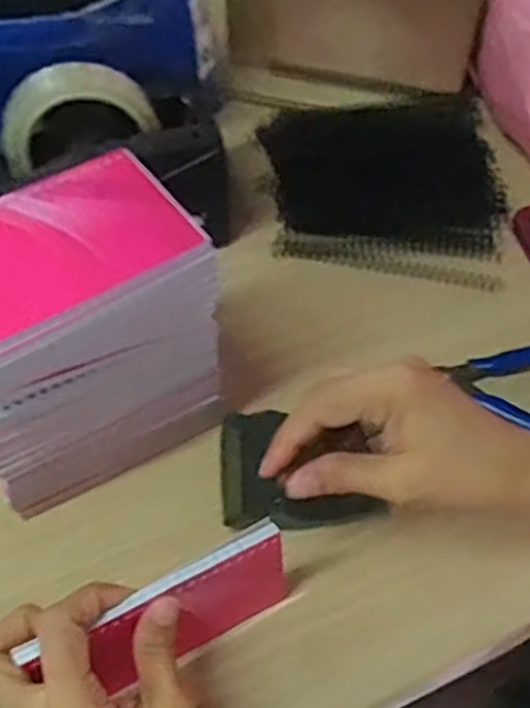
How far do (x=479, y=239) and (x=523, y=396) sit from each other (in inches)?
5.36

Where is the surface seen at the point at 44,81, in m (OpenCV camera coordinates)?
(-0.129, -0.159, 0.510)

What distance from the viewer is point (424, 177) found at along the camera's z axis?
62.0cm

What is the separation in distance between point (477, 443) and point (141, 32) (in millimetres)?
375

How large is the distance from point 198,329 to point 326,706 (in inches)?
8.28

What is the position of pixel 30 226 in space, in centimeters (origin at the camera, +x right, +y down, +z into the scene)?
(-10.7, -5.7, 38.8)

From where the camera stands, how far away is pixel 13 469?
1.383 ft

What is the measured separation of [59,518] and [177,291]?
166 millimetres

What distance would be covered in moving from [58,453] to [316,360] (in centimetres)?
19.3

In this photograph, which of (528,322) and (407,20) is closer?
(528,322)

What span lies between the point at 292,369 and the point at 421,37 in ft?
0.986

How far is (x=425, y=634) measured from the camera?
0.432 metres

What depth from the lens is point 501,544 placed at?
1.471 feet

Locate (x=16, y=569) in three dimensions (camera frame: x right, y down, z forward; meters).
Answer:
(-0.140, 0.123, 0.451)

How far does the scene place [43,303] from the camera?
1.187ft

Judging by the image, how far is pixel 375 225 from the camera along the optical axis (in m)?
0.613

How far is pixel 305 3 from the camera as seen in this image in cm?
66.5

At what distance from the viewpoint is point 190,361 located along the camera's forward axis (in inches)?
17.14

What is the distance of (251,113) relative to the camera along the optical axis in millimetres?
684
